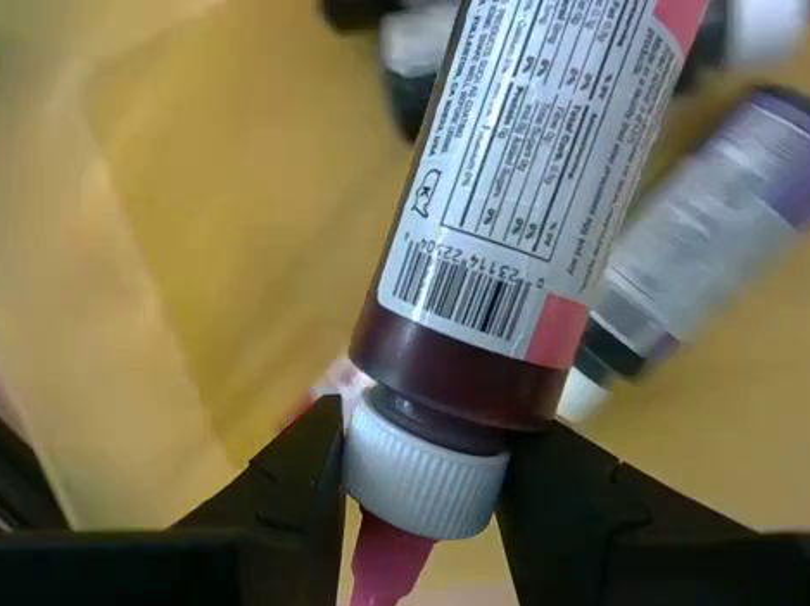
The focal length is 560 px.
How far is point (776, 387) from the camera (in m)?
0.174
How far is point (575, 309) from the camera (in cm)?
8.1
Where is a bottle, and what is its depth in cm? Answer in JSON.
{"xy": [769, 173], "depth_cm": 12.8}
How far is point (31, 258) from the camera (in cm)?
23.0
